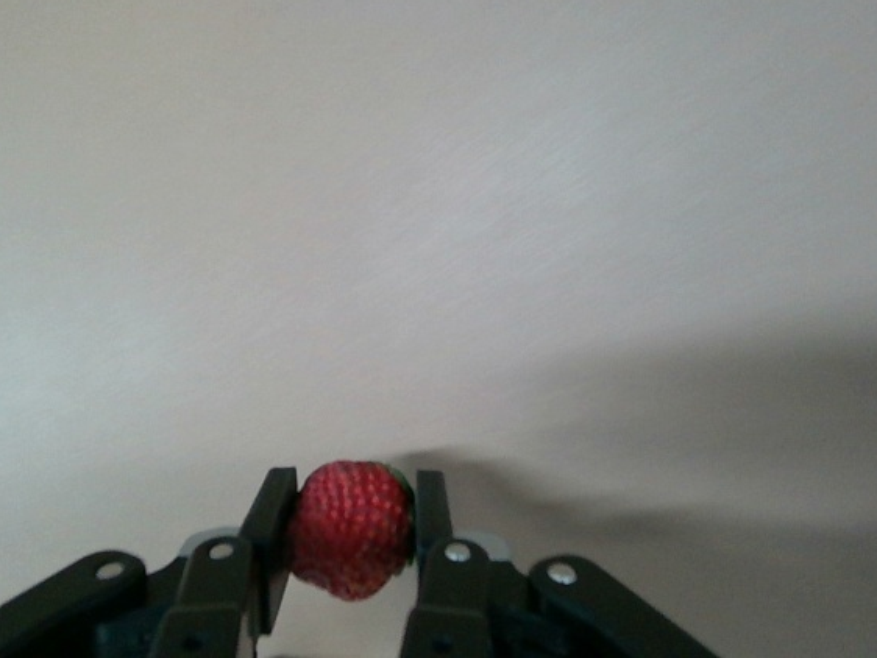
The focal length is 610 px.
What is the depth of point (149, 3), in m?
0.239
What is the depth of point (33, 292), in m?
0.271
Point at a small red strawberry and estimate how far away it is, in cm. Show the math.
Location: (351, 521)
Opposite edges: (350, 462), (350, 599)
Span in the image = 599 − 462 = 137 px
Real span ≈ 3.1 cm
Depth = focal length × real span / span in the image = 610 × 3.1 / 137 = 13.8 cm
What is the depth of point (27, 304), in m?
0.273
